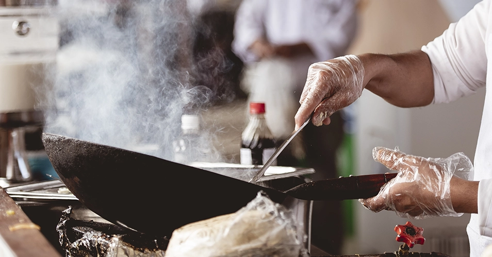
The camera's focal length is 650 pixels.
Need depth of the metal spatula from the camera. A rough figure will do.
47 in
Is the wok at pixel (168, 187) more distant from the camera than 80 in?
No
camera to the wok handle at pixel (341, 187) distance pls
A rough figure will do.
39 in
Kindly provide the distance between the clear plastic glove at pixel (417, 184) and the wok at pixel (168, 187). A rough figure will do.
17 in
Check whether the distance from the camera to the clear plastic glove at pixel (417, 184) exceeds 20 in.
Yes
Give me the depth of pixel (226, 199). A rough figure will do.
37 in
